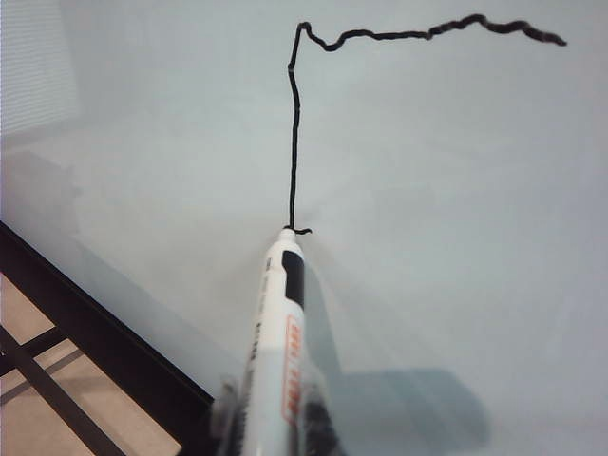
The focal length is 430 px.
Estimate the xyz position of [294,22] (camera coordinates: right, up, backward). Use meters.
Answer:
(-0.005, 0.069, -0.147)

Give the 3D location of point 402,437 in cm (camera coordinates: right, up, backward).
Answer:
(4.2, -9.6, -19.7)

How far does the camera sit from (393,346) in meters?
0.178

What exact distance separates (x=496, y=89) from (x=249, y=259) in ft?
0.464

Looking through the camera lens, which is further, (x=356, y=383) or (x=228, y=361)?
(x=228, y=361)

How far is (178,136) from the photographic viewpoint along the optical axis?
8.54 inches

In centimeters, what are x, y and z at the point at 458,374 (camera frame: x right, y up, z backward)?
(5.5, -5.5, -16.2)

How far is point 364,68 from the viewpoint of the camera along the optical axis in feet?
0.450

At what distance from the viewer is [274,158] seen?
179 millimetres

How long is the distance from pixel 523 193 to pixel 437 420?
0.106 m

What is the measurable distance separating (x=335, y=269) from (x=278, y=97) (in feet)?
0.239

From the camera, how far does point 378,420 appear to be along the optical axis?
0.668ft

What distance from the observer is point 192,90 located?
195 millimetres

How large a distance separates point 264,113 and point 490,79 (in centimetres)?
8.8

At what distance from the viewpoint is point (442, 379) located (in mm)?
168

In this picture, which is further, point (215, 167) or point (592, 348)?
point (215, 167)

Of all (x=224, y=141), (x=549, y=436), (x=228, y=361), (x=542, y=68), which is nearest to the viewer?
(x=542, y=68)

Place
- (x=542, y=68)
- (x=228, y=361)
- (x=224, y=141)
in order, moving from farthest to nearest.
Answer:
(x=228, y=361)
(x=224, y=141)
(x=542, y=68)

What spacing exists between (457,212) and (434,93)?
0.121ft

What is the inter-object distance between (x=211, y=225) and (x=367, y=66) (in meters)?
0.127

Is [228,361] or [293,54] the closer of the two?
[293,54]

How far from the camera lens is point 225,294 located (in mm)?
248

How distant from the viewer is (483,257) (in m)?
0.136
